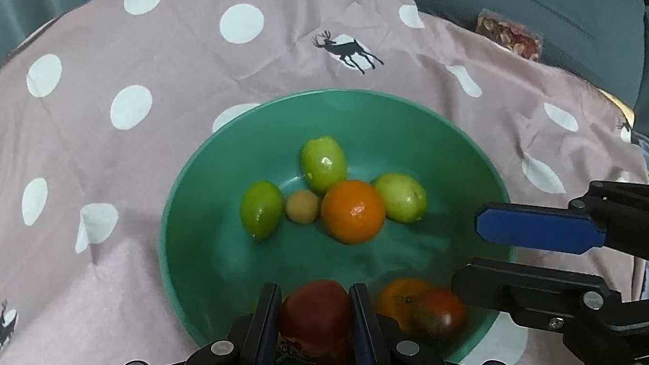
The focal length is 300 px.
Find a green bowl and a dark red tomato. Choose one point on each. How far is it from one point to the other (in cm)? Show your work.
Green bowl: pixel (215, 272), depth ≈ 20.0 cm
Dark red tomato: pixel (314, 317), depth ≈ 10.0 cm
Offset in the image plane ≈ 7.1 cm
Depth offset = 20.0 − 10.0 = 10.0 cm
Total distance = √(offset in the image plane² + depth offset²) = √(7.1² + 10.0²) = 12.3 cm
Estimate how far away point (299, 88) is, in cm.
34.9
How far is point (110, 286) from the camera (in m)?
0.197
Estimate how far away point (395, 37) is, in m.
0.407
